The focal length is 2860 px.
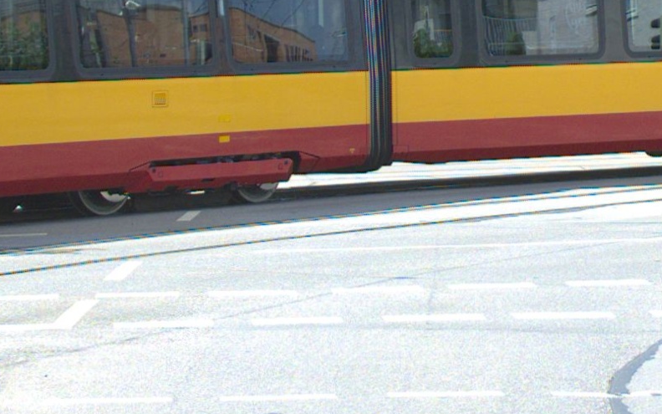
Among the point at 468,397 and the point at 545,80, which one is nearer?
the point at 468,397

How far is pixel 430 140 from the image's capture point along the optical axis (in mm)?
28340

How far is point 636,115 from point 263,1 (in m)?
5.07

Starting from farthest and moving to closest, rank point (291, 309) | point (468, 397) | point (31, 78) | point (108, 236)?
point (31, 78), point (108, 236), point (291, 309), point (468, 397)

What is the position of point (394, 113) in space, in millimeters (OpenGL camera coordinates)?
(616, 905, -27807)

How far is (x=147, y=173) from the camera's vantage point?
25.2 meters

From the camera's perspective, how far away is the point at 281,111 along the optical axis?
1044 inches

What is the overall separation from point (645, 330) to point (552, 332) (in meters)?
0.47

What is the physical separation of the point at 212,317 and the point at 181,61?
1021cm

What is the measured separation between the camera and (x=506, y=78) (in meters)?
28.7

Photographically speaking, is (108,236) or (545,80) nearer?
(108,236)

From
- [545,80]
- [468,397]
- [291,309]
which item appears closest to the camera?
[468,397]

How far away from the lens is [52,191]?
24356mm

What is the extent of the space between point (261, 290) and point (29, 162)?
24.1 feet

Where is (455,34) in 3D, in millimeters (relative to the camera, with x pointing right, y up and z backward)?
(1239, 1695, -28318)

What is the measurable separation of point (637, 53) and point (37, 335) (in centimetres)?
1558

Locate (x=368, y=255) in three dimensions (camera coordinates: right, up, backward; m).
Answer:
(0.25, -0.33, -19.50)

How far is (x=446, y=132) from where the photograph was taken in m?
28.4

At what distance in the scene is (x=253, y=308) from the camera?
52.8ft

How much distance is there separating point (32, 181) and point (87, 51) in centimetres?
138

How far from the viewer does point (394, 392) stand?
40.2 feet

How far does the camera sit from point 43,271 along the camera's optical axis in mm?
18928

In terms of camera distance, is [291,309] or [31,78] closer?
[291,309]
